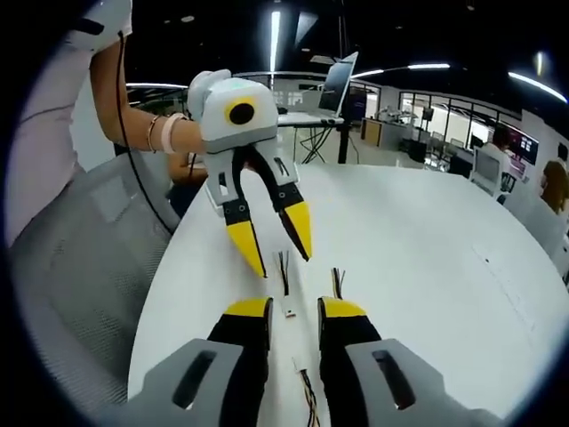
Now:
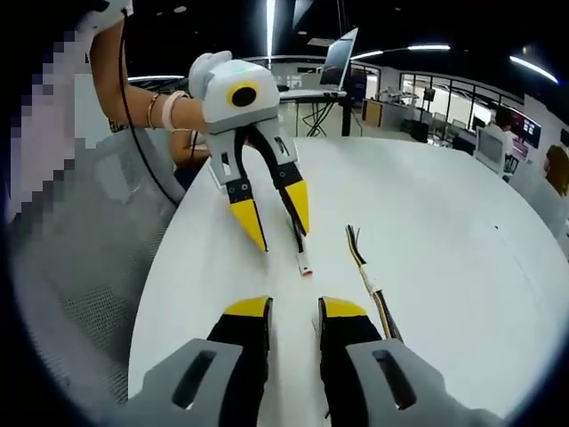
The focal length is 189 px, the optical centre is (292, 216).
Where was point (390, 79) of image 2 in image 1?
[390, 98]
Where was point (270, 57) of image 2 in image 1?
[273, 72]
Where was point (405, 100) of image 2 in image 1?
[404, 120]
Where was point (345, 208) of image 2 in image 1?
[337, 241]
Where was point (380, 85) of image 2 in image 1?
[380, 104]
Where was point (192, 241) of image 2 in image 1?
[189, 267]
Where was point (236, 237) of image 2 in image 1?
[231, 267]
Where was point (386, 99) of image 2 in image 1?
[385, 118]
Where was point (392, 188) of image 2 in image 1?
[385, 218]
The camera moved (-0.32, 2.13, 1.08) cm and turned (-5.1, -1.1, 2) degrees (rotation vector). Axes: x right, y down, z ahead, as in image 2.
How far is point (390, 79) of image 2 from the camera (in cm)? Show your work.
In image 1: (390, 98)
Lens distortion: too large to triangulate
Depth by eye ≈ 434.3 cm
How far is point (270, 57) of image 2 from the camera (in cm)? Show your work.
In image 1: (273, 72)
Lens distortion: too large to triangulate
Depth by eye ≈ 434.0 cm
